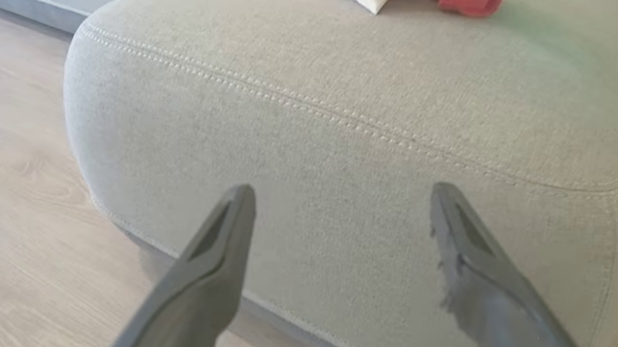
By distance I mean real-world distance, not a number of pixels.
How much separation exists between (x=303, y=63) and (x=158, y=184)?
19.2 centimetres

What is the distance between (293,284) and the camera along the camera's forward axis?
0.40 m

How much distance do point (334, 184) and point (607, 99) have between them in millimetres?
220

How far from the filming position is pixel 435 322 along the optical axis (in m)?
0.33

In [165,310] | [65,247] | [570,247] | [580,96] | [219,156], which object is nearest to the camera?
[165,310]

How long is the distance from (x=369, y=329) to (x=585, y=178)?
206 mm

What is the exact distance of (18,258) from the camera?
0.65 m

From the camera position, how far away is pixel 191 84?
0.38 m

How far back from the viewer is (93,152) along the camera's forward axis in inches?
19.01

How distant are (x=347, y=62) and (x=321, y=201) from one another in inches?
4.26

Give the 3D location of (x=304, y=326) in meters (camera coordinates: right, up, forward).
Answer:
(-0.004, -0.143, 0.431)

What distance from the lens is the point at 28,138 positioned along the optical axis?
0.87 meters

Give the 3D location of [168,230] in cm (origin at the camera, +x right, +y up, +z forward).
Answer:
(-14.2, -5.8, 47.8)

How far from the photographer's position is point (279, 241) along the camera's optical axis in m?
0.38

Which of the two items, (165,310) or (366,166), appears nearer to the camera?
(165,310)

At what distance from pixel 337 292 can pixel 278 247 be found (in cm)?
6.2

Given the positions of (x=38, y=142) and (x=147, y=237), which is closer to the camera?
(x=147, y=237)

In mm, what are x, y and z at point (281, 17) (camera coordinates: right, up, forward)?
(-25, 137, 391)

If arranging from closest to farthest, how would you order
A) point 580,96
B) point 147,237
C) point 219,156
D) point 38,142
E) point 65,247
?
point 580,96 < point 219,156 < point 147,237 < point 65,247 < point 38,142

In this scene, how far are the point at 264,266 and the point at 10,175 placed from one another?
0.59 m

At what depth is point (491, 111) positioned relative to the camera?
0.975ft

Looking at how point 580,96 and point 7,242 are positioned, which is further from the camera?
point 7,242

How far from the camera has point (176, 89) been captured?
384mm
